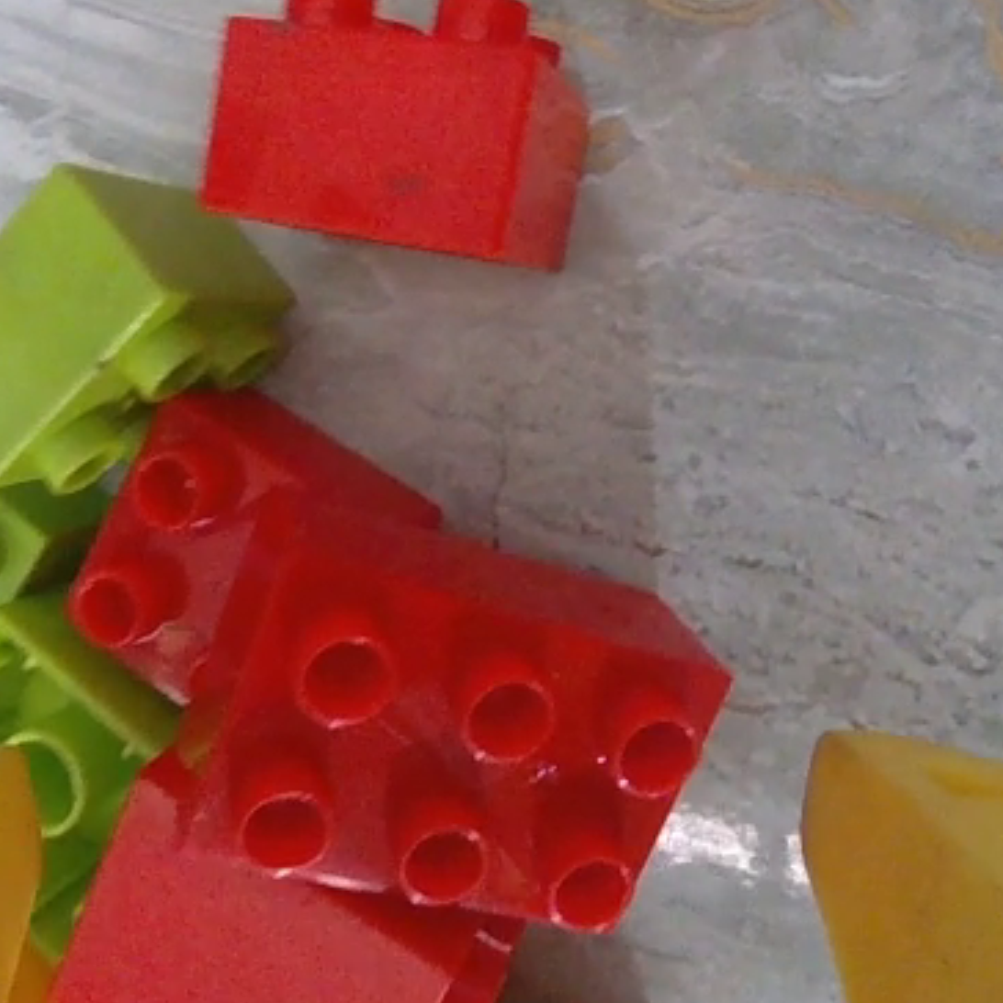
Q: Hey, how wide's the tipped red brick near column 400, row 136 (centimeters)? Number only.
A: 2.0
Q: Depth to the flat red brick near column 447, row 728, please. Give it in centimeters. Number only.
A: 10.1
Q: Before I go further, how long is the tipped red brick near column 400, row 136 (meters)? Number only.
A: 0.041
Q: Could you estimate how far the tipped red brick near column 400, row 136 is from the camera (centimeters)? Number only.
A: 9.9
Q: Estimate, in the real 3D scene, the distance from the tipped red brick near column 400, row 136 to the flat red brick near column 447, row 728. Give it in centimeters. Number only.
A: 5.5
